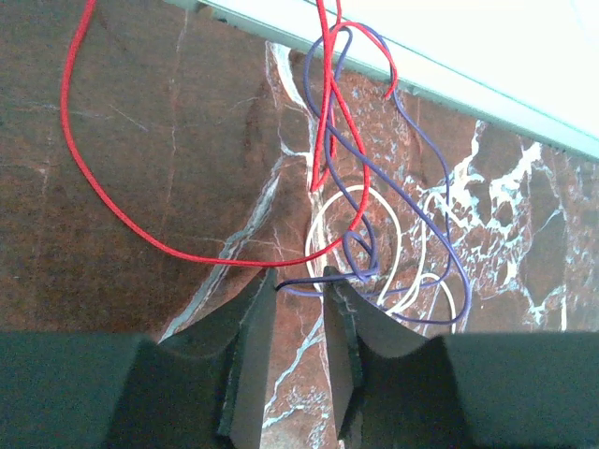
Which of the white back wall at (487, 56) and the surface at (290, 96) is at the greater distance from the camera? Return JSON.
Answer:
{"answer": "white back wall at (487, 56)"}
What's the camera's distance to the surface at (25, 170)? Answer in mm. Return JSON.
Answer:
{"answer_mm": 111}
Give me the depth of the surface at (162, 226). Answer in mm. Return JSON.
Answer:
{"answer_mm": 134}
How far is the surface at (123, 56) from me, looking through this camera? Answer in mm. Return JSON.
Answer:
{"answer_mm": 125}
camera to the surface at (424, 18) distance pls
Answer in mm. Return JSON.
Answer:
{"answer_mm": 214}
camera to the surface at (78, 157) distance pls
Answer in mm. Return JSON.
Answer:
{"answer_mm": 107}
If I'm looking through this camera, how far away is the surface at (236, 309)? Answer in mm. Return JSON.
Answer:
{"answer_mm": 96}
